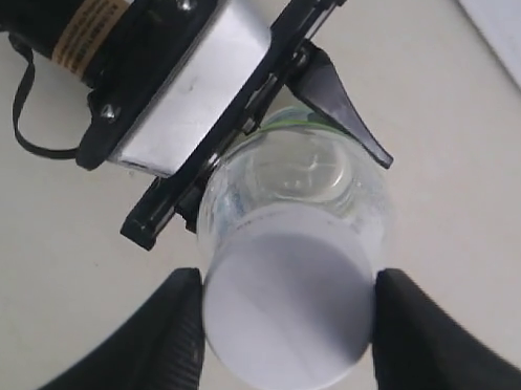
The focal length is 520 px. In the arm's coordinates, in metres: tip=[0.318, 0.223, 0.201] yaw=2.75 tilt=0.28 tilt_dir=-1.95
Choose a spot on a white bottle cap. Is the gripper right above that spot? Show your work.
White bottle cap: at (287, 312)
Where the gripper would land: (280, 186)
Gap right in the picture ≈ -0.001 m
Gap up in the picture ≈ 0.006 m (measured in the arm's xy plane; from this camera angle, the point appears below the landing spot)
Picture right, in the arm's axes = (cos(yaw), sin(yaw)) = (cos(2.75), sin(2.75)) = (-0.924, 0.382)
Picture up, in the arm's axes = (-sin(yaw), cos(yaw)) = (-0.382, -0.924)
Move = gap right * picture right + gap up * picture up = -0.001 * (-0.924, 0.382) + 0.006 * (-0.382, -0.924) = (-0.001, -0.006) m
Target = tip + move = (0.318, 0.223) + (-0.001, -0.006) = (0.317, 0.217) m
Distance to move = sqrt((-0.001)^2 + (-0.006)^2) = 0.006 m
Lined up (within 0.02 m)? 0.006 < 0.02, so yes
